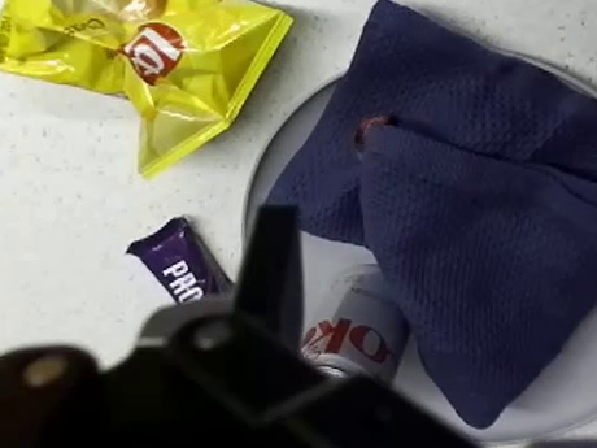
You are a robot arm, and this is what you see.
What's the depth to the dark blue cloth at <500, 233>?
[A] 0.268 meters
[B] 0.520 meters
B
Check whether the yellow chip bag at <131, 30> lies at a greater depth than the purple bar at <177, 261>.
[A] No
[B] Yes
A
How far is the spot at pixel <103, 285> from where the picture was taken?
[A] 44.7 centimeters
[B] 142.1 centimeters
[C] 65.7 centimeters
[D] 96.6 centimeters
C
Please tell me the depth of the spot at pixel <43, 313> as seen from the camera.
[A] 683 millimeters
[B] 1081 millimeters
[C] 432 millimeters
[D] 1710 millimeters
A
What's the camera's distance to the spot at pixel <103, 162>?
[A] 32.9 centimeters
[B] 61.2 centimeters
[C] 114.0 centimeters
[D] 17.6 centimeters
B
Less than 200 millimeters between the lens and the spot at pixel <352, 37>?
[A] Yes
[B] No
B
